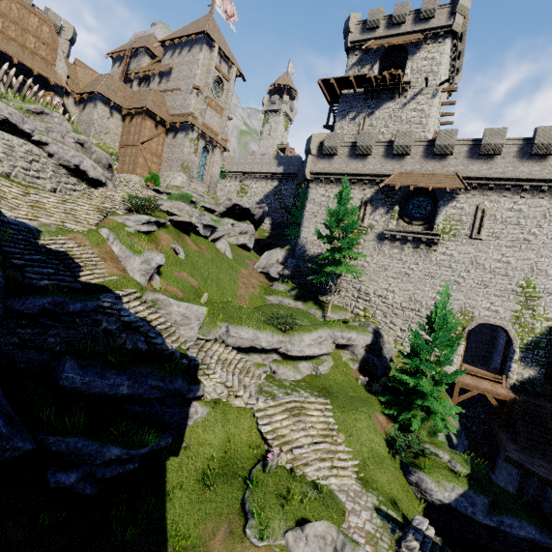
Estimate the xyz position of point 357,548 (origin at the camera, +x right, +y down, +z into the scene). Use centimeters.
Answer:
(221, 744, 826)

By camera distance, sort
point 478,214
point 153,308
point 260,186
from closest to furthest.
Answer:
point 153,308 < point 478,214 < point 260,186

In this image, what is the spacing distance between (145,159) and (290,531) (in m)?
32.9

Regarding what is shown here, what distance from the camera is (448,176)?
23.6 metres

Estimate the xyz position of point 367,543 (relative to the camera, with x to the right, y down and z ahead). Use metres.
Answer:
(2.94, 8.58, 9.70)

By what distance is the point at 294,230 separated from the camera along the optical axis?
36.6 m

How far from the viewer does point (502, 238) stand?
2225 cm

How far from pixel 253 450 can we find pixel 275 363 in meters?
5.79

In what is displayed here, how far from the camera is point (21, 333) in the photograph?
10.2 meters

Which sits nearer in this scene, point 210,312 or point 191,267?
point 210,312

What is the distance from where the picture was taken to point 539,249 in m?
21.2

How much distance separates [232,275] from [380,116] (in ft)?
74.6

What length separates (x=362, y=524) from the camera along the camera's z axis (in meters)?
10.4

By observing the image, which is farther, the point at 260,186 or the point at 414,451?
the point at 260,186

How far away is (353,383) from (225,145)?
3084 centimetres

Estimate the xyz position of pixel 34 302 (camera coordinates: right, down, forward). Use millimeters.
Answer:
(-7768, 844, 9854)

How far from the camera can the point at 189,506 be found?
32.6 feet

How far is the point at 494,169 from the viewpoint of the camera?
2247cm

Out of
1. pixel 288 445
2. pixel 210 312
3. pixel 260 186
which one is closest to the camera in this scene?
pixel 288 445

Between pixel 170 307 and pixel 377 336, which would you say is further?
pixel 377 336

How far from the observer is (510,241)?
21994mm

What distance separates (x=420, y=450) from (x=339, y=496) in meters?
5.84

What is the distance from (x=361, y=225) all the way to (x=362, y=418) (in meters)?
16.4
